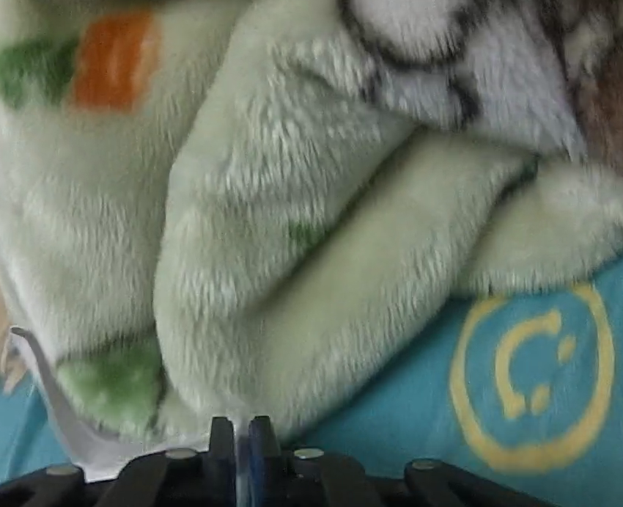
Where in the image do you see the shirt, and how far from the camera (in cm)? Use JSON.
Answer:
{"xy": [79, 432], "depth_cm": 24.9}

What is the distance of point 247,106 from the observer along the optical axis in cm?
17.6

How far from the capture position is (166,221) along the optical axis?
0.668 feet

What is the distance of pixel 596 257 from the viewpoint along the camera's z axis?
171mm

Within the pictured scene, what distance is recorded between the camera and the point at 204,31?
0.18 m

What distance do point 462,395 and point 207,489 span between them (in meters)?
0.12

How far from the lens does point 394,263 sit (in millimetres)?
197

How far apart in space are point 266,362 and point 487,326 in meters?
0.09

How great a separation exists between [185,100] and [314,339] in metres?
0.10

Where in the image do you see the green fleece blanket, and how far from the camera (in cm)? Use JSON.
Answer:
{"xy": [296, 197], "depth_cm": 19.4}

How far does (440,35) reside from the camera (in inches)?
5.67

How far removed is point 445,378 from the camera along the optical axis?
0.19m

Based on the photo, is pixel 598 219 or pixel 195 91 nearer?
pixel 598 219

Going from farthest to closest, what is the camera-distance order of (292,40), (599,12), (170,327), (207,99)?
1. (170,327)
2. (207,99)
3. (292,40)
4. (599,12)

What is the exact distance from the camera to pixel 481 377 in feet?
0.60

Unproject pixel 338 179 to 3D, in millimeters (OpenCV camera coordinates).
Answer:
(10, -26, 192)

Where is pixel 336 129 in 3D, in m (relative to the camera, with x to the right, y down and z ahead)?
(0.009, -0.041, 0.178)

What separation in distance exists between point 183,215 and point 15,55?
10.0 cm

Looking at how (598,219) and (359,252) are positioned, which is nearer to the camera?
(598,219)
